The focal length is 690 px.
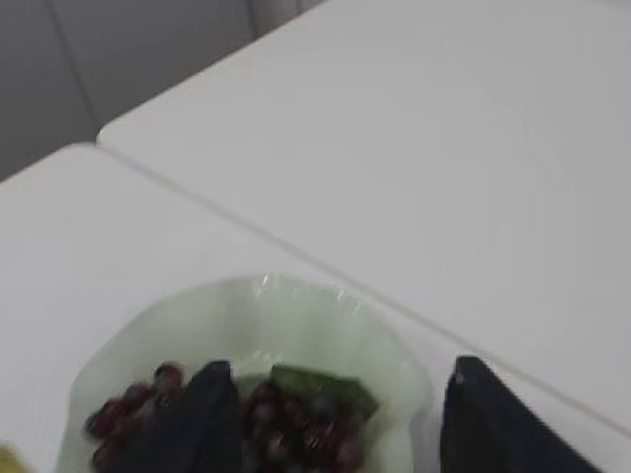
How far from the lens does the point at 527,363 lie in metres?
0.486

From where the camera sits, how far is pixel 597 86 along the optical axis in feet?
2.414

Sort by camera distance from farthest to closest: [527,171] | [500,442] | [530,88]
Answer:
[530,88]
[527,171]
[500,442]

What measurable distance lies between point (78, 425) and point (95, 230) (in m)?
0.254

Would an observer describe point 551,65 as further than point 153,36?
No

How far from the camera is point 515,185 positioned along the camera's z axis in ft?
2.069

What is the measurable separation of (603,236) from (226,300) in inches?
12.41

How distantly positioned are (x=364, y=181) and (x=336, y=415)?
11.51 inches

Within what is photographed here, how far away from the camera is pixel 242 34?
54.75 inches

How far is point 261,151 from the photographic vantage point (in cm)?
71.5

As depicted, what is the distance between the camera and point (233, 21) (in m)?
1.365

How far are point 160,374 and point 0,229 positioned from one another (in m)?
0.299

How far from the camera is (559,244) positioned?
570 millimetres

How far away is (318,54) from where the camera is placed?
859mm

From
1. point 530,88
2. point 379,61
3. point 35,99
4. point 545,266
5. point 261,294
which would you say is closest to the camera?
point 261,294

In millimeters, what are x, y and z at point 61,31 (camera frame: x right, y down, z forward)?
(-385, -311, 1077)

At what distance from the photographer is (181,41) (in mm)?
1274

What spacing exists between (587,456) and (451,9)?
0.653 meters

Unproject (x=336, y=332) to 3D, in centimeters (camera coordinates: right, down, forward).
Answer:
(1.5, 6.8, 49.0)

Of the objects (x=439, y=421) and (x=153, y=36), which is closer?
(x=439, y=421)

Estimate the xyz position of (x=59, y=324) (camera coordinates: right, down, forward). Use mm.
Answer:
(-202, 69, 561)

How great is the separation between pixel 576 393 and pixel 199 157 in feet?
1.418

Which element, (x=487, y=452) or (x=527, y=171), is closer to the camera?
(x=487, y=452)
